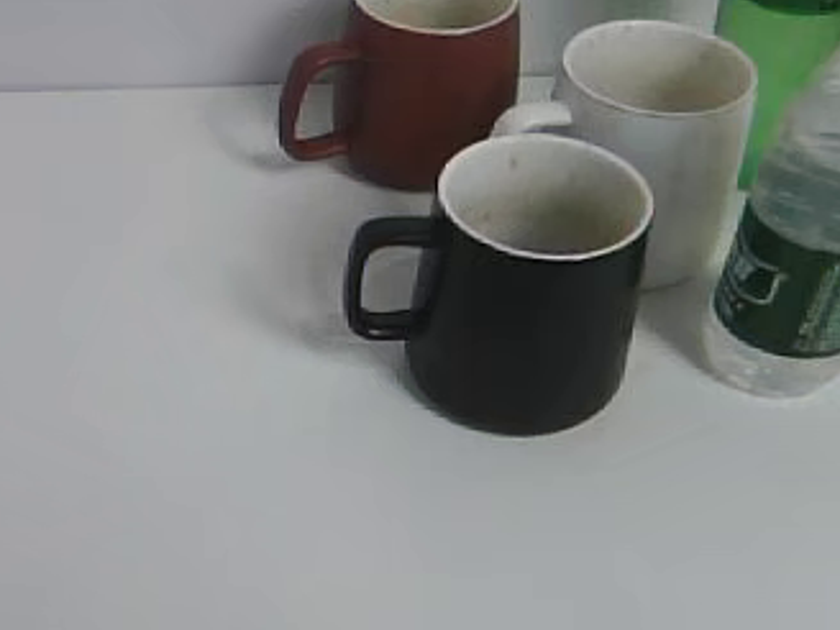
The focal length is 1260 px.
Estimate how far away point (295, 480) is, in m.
0.48
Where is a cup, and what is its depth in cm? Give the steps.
Pixel: (431, 39)
Edges: (325, 43), (512, 97)
Size in pixels = √((512 - 325)² + (97 - 43)²) = 195 px
True size ≈ 9.2 cm
Depth = focal length · true size / size in pixels = 1260 · 9.2 / 195 = 59.4 cm
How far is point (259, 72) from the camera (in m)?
0.68
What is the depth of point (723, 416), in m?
0.51
